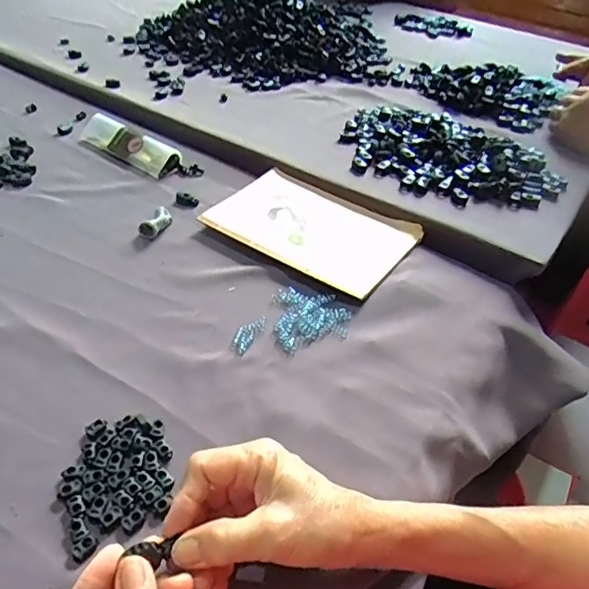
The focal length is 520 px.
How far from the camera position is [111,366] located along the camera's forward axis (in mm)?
427

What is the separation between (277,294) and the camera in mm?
499

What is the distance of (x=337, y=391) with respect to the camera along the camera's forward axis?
0.412 metres

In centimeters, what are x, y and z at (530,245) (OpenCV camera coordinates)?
(24.6, -5.1, 53.8)

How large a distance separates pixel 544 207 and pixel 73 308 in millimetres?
523

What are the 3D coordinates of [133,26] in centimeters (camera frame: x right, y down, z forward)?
(-32.8, -54.7, 105.1)

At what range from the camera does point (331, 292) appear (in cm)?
50.2

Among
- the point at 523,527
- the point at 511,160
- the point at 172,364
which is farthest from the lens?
the point at 511,160

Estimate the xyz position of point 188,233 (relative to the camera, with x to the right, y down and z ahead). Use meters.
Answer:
(-0.119, -0.068, 0.574)

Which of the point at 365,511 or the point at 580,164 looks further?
the point at 580,164

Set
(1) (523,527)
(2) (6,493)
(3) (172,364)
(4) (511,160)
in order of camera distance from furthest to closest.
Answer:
(4) (511,160), (3) (172,364), (2) (6,493), (1) (523,527)

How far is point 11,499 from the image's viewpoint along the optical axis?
34.0cm

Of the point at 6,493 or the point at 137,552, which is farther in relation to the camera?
the point at 6,493

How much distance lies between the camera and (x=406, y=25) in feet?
3.957

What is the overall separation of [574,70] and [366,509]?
2.734 feet

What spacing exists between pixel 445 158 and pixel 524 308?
0.230 metres

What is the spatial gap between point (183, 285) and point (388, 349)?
0.687ft

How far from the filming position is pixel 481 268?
0.556m

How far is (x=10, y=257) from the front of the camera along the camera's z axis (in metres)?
0.528

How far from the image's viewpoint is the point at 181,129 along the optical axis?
0.737m

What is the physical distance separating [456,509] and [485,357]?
7.49 inches

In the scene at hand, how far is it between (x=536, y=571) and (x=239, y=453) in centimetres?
18.8

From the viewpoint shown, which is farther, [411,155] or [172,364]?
[411,155]
